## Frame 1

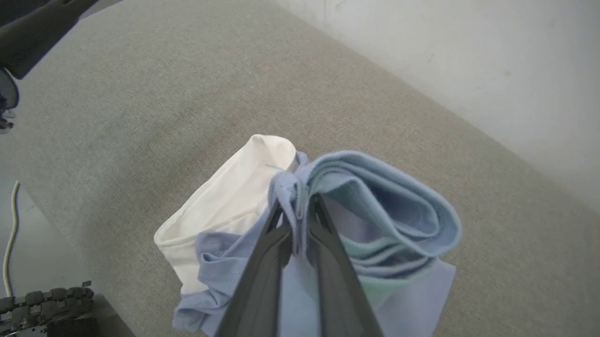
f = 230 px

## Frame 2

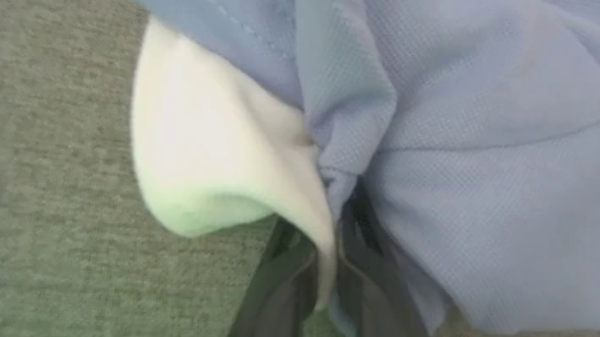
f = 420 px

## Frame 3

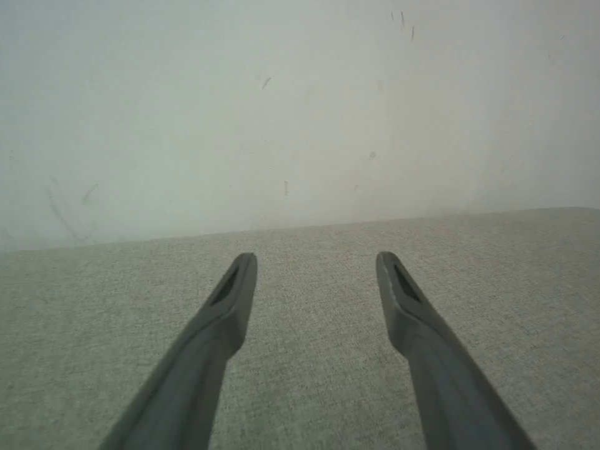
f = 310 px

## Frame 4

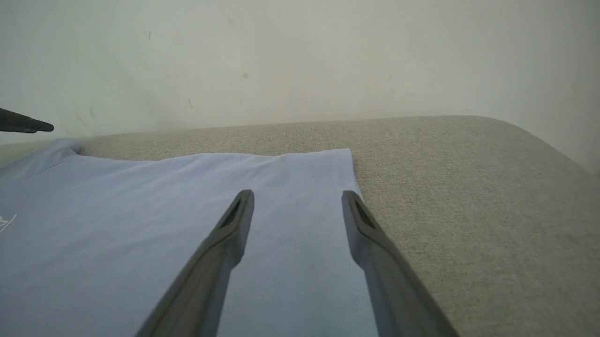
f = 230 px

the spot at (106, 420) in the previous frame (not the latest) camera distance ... 0.13 m
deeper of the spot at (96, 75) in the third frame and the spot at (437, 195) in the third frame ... The spot at (437, 195) in the third frame
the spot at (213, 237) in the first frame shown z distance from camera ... 0.22 m
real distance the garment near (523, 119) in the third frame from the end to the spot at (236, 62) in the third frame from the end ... 0.07 m
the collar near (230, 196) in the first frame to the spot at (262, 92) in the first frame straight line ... 0.16 m
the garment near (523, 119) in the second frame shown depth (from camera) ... 0.09 m
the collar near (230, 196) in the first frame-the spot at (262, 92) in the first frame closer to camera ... The collar near (230, 196) in the first frame
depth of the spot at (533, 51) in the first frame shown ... 0.34 m
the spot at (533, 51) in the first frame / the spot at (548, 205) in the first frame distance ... 0.24 m
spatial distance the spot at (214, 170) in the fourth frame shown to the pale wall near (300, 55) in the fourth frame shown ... 0.29 m
